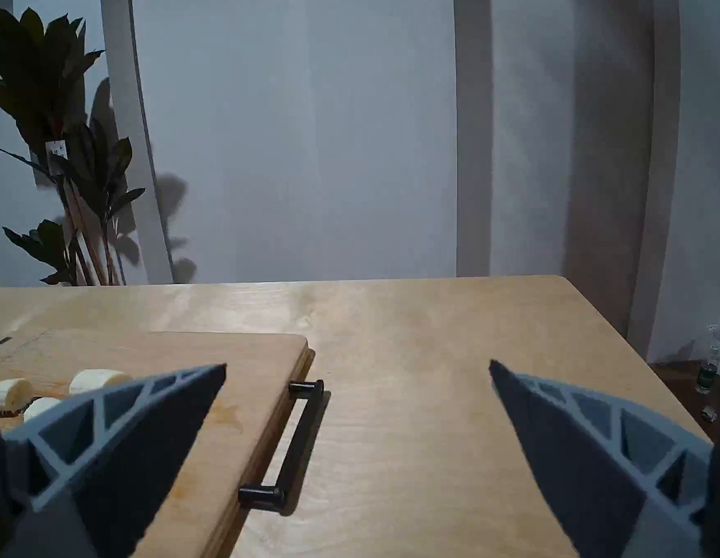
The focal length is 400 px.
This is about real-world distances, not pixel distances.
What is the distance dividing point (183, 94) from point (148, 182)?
0.409m

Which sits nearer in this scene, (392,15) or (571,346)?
(571,346)

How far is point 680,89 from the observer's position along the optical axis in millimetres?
1187

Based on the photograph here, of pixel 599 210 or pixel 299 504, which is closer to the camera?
pixel 299 504

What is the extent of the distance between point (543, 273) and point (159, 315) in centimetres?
156.0

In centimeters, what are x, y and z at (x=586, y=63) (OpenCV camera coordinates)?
(85.4, -80.2, 137.1)

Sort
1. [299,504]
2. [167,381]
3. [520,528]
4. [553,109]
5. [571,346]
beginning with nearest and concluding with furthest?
[167,381] → [520,528] → [299,504] → [571,346] → [553,109]

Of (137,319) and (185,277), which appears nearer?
(137,319)

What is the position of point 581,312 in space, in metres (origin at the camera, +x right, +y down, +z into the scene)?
(0.246, 0.039, 0.434)

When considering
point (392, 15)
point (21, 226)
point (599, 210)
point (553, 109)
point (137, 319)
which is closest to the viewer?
point (137, 319)

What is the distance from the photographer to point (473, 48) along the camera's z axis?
140.7cm

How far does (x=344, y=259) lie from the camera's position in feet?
5.208

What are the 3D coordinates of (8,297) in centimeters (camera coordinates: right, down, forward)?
(-60.4, 3.6, 61.0)

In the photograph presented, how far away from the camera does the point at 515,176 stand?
154.9cm

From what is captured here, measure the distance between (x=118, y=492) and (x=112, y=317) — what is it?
1.688ft

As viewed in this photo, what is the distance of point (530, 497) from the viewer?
8.98 inches

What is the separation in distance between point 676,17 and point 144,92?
81.32 inches

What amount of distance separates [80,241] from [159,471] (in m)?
1.862

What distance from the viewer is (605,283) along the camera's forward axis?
5.430 ft

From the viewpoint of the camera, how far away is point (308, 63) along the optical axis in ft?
4.843

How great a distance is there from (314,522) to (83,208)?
174.5cm

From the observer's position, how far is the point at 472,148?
5.027 feet

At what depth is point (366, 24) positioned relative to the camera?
1.257 metres
